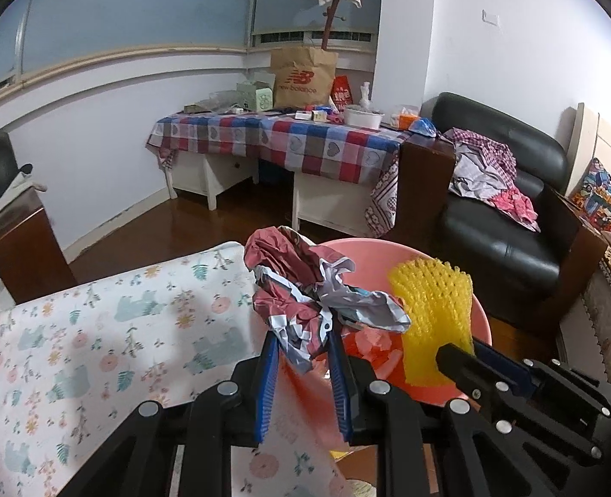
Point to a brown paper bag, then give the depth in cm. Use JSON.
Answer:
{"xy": [301, 78], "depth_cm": 114.3}

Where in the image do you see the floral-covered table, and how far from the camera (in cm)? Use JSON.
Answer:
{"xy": [92, 326], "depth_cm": 22.2}

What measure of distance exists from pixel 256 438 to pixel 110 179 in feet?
5.069

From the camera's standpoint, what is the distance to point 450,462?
4.5cm

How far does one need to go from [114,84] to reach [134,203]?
73.2 cm

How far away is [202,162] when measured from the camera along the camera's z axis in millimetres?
1275

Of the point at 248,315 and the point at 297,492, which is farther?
the point at 248,315

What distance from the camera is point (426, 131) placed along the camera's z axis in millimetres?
983

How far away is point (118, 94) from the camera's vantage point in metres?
0.929

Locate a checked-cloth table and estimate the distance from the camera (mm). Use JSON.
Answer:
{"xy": [284, 140], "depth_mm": 982}

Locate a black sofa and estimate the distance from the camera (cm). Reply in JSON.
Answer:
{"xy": [504, 221], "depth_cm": 80.2}

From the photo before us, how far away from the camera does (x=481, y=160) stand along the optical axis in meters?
0.929

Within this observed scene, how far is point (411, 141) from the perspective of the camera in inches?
31.39

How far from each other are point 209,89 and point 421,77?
1.317m

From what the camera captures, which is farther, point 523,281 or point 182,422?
point 523,281

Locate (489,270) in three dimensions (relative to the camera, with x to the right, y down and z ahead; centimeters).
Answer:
(65.2, 6.3, 77.0)

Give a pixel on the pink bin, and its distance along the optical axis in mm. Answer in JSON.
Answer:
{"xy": [477, 309], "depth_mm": 241}

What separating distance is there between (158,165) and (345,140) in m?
1.159

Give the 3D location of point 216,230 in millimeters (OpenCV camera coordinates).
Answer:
(-447, -98, 1275)

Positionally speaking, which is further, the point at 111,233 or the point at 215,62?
the point at 215,62

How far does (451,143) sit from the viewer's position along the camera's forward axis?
979 mm

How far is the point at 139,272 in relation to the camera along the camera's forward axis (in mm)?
281
